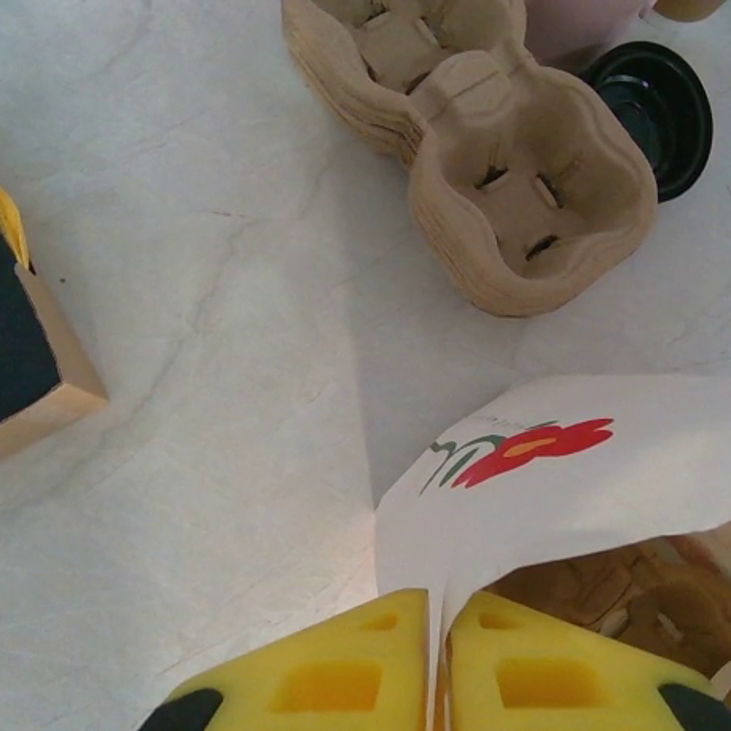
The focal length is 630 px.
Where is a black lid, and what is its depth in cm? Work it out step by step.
Position in the image: (653, 91)
Endpoints: (620, 46), (700, 173)
Apparent size = √((700 − 620)² + (173 − 46)²) = 150 px
Physical size ≈ 8.5 cm
Depth = focal length × physical size ÷ apparent size = 630 × 8.5 ÷ 150 = 35.7 cm
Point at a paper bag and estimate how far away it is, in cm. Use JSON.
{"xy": [13, 378], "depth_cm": 26.9}
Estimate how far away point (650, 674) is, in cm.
6.5
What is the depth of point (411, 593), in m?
0.086
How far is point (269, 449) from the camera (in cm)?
33.1
